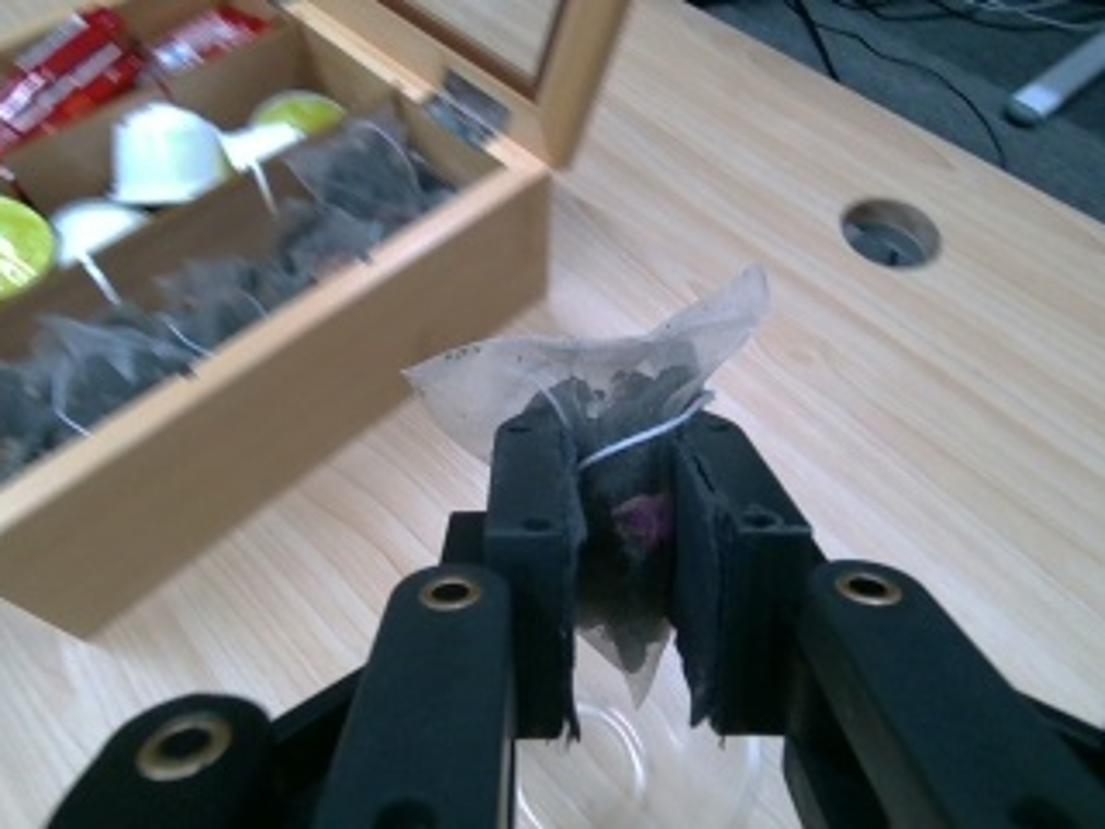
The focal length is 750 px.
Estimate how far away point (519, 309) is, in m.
0.34
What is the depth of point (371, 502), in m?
0.29
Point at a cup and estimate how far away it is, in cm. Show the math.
Pixel: (170, 164)
Endpoints: (114, 152), (221, 158)
Apparent size = sqrt((221 - 114)^2 + (158 - 152)^2) = 107 px
True size ≈ 4.1 cm
Depth = focal length * true size / apparent size = 750 * 4.1 / 107 = 28.7 cm
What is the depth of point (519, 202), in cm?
28.6
